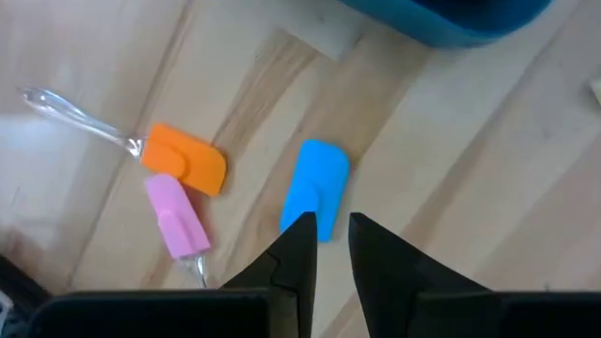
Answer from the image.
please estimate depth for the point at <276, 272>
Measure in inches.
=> 2.5
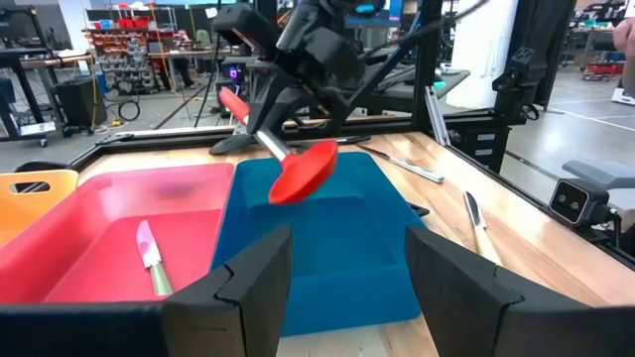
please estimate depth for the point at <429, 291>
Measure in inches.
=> 3.5
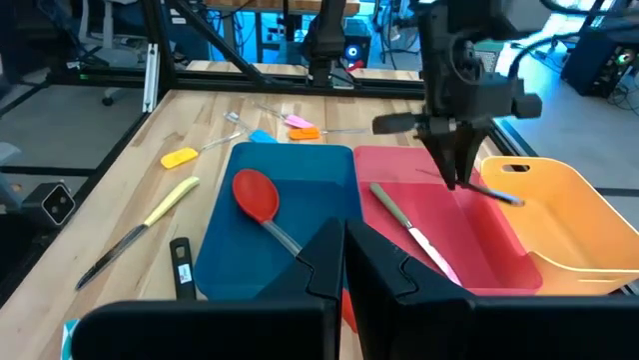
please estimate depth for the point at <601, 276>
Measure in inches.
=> 14.2
